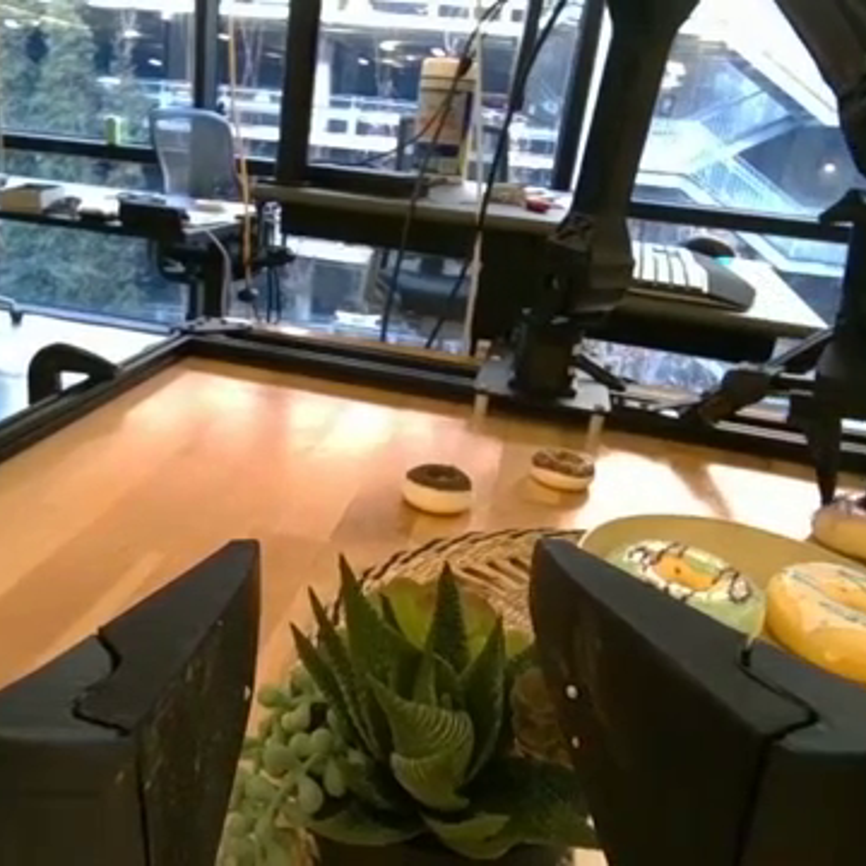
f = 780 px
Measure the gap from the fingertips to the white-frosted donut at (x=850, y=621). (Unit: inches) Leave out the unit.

15.0

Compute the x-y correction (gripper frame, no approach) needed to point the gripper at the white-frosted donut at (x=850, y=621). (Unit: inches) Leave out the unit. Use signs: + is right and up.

(9.8, -6.4)

